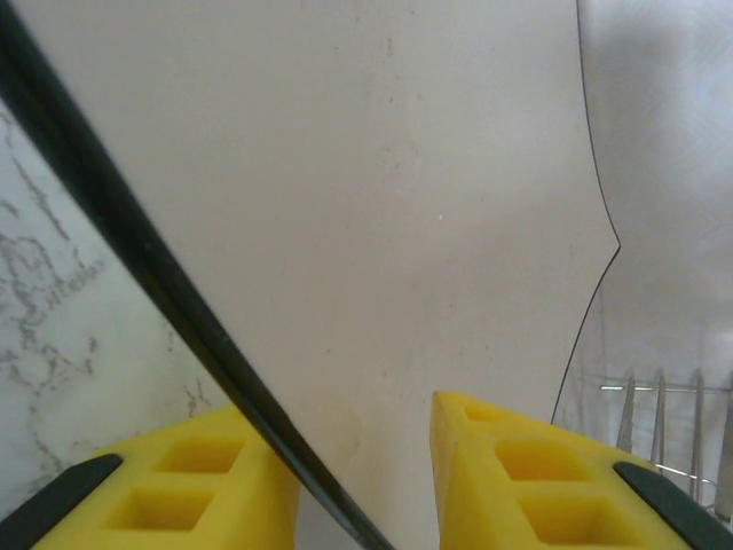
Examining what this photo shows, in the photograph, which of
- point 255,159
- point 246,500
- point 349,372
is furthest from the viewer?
point 349,372

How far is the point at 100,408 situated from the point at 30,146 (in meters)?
0.042

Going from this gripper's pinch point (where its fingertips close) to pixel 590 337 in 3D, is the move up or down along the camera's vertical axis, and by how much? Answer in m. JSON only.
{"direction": "down", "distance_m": 0.025}

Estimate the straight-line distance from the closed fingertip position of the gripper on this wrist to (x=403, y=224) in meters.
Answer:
0.058

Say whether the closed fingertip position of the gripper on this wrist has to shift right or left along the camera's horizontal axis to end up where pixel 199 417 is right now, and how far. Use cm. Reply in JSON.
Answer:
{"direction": "left", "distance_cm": 3.0}

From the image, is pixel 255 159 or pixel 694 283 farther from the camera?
pixel 694 283

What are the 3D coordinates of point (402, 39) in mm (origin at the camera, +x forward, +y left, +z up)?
(129, -11, 68)

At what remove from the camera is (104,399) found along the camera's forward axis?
7.4cm

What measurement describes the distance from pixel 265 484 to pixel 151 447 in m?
0.018

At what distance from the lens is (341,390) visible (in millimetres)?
111

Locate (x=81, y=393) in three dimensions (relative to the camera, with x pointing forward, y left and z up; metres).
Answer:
(0.071, 0.045, -0.019)

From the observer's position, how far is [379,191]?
0.124 metres

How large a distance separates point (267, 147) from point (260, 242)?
1.9 centimetres

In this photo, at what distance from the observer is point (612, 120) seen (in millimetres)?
316

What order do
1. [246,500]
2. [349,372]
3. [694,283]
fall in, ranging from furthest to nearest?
1. [694,283]
2. [349,372]
3. [246,500]

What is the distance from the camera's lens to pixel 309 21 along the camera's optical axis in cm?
10.2

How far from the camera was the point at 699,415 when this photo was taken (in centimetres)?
42.1

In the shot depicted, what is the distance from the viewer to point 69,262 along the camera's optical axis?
2.71 inches

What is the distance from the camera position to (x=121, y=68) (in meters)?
0.066

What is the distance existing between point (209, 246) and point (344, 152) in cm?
4.7

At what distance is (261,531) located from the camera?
66mm

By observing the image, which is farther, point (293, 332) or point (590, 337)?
point (590, 337)

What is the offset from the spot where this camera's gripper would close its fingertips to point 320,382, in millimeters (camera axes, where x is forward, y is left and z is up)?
(8, 11, 4)

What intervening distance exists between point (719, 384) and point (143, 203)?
1.587 ft

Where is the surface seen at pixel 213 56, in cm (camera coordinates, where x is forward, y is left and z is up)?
(8.0, 2.7, 3.9)

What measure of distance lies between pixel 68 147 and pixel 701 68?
0.343 metres
